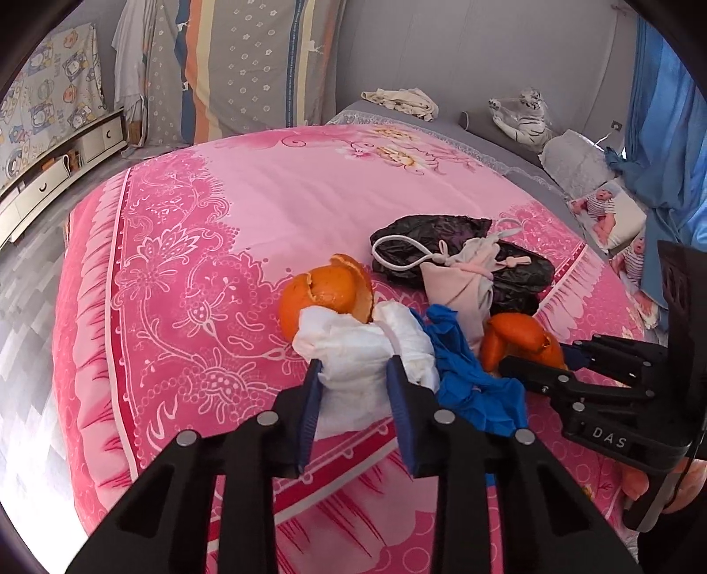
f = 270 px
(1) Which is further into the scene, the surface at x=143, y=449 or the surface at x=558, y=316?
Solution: the surface at x=558, y=316
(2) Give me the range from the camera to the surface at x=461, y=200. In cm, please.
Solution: 33.6 centimetres
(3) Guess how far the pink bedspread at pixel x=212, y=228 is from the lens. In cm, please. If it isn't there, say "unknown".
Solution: 21.0 centimetres
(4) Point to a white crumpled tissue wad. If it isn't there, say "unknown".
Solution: x=357, y=348
